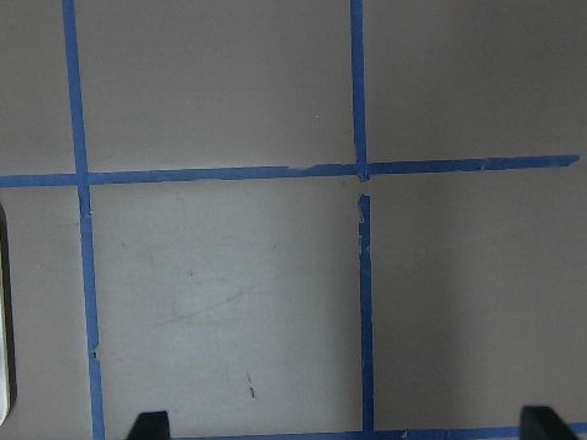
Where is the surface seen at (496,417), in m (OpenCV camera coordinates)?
(0.182, 0.177, 0.513)

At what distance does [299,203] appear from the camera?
49.4 centimetres

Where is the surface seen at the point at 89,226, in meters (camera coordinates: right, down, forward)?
(-0.177, 0.005, 0.496)

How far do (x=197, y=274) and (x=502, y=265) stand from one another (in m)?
0.266

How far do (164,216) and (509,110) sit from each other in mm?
309

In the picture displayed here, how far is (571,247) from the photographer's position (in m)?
0.497

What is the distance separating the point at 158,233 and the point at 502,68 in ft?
1.069

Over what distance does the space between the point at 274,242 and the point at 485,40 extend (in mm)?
248

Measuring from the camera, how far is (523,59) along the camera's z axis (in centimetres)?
48.1

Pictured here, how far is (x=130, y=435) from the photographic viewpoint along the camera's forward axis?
0.134m

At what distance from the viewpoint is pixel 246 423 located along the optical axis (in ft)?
1.686

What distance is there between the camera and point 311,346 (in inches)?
19.95

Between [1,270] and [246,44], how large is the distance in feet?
0.943

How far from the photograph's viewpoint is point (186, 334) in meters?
0.506

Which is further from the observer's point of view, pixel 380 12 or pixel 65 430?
pixel 65 430

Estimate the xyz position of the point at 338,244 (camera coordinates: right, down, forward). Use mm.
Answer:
(39, 21, 497)

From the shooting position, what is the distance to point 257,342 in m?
0.506

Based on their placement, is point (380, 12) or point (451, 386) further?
point (451, 386)

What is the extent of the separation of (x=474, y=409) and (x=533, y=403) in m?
0.053

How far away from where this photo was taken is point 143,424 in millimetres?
140
